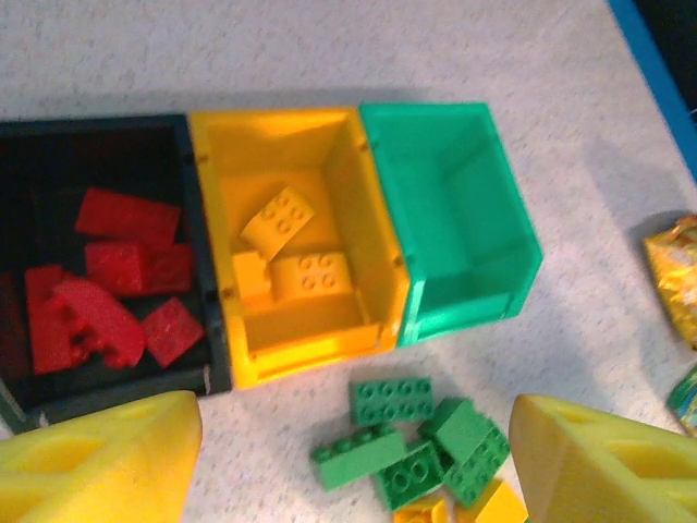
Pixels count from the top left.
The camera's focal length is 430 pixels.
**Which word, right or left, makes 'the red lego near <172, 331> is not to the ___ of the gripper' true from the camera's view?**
right

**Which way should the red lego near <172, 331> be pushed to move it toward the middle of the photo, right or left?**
right

